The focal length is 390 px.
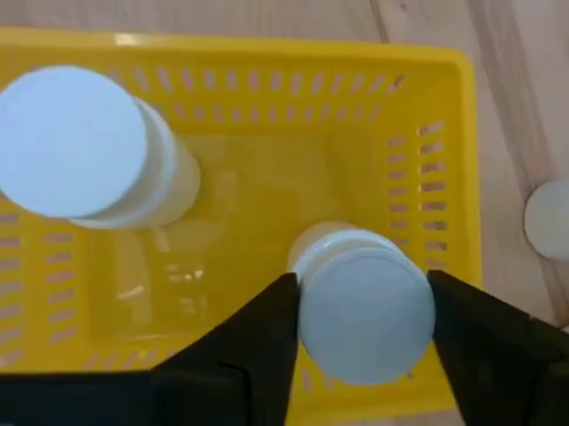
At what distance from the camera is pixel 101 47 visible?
10.2cm

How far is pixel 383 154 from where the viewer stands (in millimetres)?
166

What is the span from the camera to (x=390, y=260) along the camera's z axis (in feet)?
0.312

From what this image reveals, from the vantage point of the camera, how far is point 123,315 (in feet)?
0.529

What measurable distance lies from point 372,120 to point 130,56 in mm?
92

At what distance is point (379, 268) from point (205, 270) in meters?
0.089

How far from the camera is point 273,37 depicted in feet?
0.551

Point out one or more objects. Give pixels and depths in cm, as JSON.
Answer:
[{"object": "basket", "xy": [440, 154], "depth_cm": 12.2}, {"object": "bottle", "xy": [365, 304], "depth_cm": 9.5}]

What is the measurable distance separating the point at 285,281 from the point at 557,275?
15.6 centimetres

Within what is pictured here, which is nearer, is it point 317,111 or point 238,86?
point 238,86

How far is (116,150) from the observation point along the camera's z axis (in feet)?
0.297

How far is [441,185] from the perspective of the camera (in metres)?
0.122

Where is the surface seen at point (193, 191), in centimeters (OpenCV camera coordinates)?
(-3.4, -0.8, 15.2)

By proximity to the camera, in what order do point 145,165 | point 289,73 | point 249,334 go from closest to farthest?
point 249,334 → point 145,165 → point 289,73

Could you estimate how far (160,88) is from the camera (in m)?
0.125

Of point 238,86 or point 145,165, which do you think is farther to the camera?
point 238,86

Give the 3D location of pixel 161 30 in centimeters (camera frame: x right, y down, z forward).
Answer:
(-5.0, -7.6, 16.4)

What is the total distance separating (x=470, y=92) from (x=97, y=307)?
0.157m
